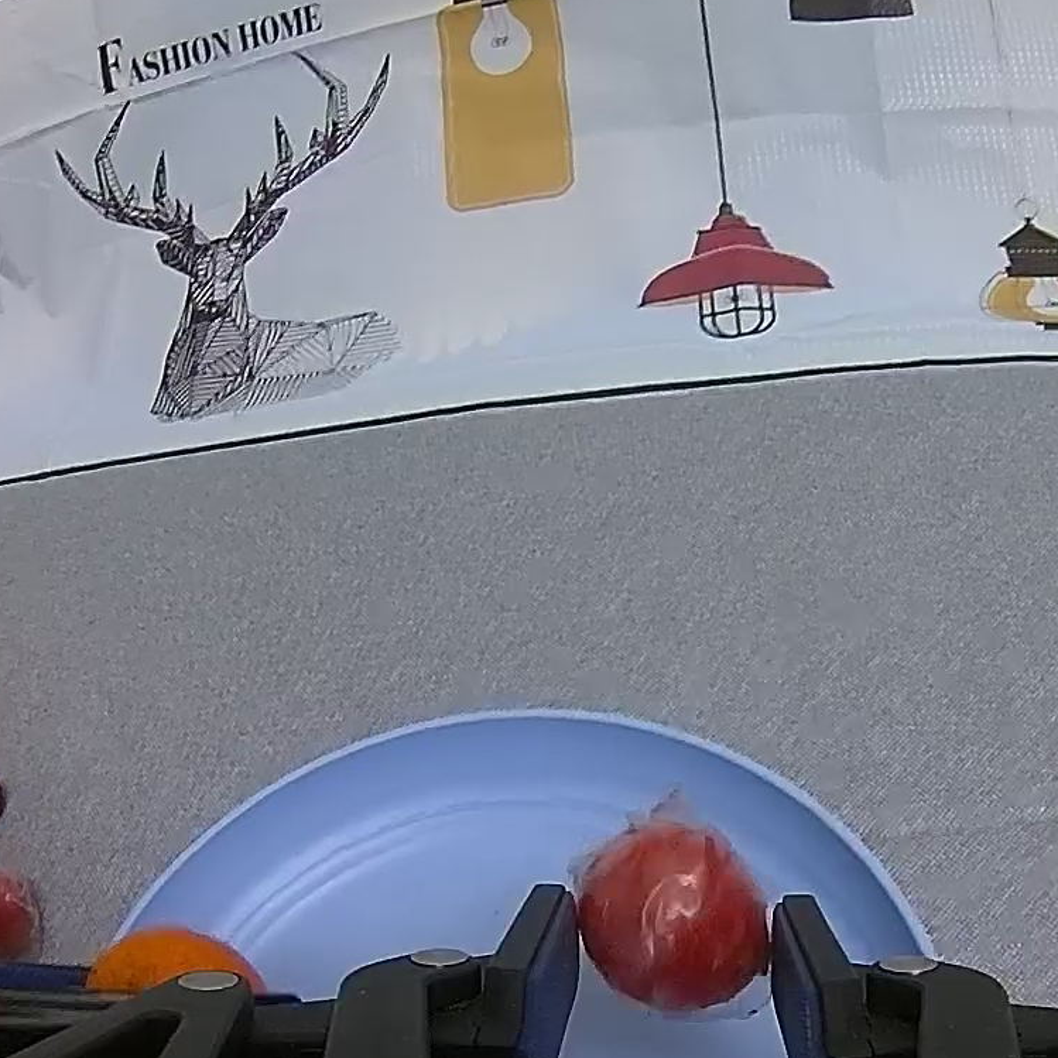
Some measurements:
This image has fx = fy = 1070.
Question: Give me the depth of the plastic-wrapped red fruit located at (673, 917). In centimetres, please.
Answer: 14.0 centimetres from the camera.

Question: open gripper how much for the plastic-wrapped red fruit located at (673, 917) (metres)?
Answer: About 0.025 metres, judging by the image.

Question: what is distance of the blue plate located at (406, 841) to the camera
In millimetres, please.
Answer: Estimated at 263 millimetres.

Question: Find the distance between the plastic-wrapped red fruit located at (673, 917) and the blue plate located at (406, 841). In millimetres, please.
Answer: ~141 millimetres

